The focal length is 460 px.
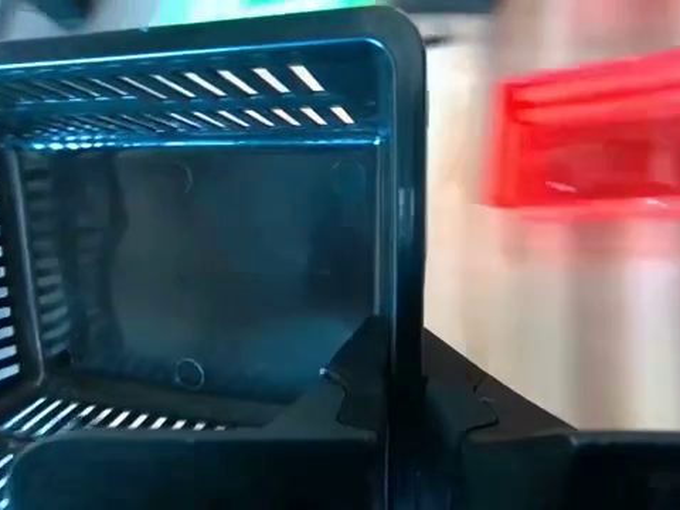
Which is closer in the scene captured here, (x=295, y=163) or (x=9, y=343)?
(x=295, y=163)

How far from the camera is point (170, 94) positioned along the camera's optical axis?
0.135 meters

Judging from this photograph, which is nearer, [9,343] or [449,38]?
[9,343]

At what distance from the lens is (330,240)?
178mm

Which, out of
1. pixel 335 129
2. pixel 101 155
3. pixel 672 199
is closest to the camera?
pixel 335 129

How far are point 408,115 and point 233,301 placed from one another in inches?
5.22

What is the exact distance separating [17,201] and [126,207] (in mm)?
58

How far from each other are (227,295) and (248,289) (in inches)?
0.41

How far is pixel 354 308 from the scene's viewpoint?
177 mm

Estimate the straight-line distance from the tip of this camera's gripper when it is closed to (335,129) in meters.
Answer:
0.090

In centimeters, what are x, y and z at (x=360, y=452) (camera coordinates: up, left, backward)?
(-1.5, -0.2, -3.4)

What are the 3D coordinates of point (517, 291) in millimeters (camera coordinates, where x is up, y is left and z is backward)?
(-30, -146, -370)

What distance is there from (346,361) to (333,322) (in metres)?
0.102

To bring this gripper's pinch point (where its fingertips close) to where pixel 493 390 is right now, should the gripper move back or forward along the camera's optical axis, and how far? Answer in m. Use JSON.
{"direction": "back", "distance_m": 0.040}

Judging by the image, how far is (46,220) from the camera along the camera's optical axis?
0.712ft

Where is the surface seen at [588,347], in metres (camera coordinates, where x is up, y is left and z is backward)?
(-0.069, -0.185, -0.331)

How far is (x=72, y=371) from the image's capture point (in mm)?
223

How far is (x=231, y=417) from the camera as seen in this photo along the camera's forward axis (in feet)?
0.629

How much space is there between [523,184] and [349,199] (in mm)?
256

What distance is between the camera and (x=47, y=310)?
0.223 meters

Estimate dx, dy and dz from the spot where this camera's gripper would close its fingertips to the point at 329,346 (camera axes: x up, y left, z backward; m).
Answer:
(-0.016, 0.018, -0.073)

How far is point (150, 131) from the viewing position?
19.2 cm

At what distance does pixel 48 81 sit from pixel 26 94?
2.2 cm

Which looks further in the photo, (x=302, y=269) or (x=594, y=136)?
(x=594, y=136)

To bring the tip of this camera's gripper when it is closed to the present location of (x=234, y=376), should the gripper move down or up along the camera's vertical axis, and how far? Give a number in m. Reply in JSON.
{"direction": "down", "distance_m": 0.032}

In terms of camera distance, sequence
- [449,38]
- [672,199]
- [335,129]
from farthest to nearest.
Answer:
[449,38], [672,199], [335,129]

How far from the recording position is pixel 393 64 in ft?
0.273
